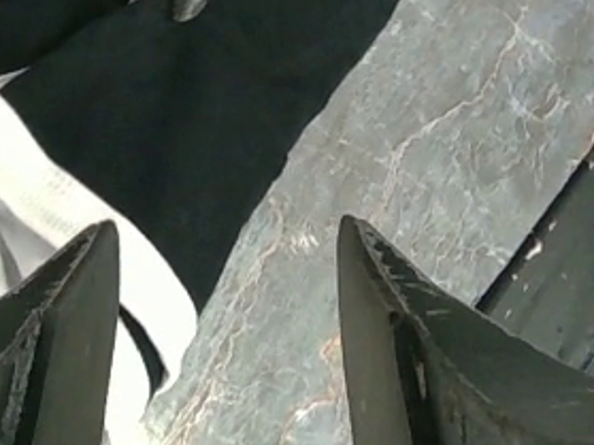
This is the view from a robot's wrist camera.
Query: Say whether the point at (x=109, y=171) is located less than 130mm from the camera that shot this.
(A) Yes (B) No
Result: B
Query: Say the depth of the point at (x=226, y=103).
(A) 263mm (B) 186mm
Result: A
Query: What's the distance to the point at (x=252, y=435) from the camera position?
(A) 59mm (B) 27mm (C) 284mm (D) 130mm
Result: C
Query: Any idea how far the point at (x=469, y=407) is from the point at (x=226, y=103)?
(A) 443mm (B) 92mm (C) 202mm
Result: C
